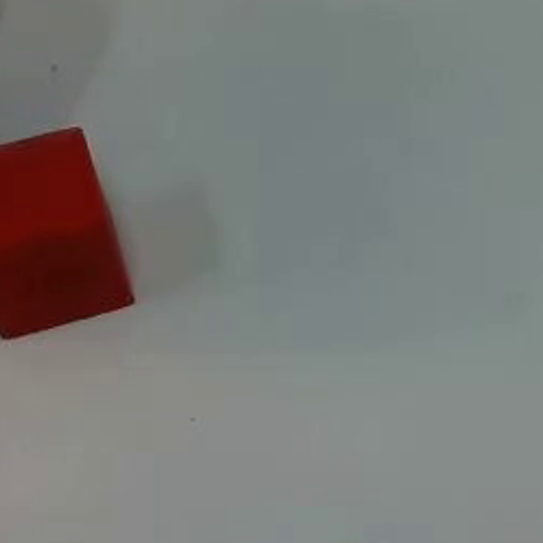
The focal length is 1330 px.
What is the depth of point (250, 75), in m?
0.577
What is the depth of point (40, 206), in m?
0.462
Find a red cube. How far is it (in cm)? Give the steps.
Position in the image: (38, 233)
Endpoints: (12, 142), (61, 322)
Size in the image = sqrt((61 - 12)**2 + (322 - 142)**2) = 187 px
Real size ~ 6.7 cm
Distance from the camera = focal length * real size / size in the image = 1330 * 6.7 / 187 = 47.7 cm
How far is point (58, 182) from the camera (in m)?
0.470
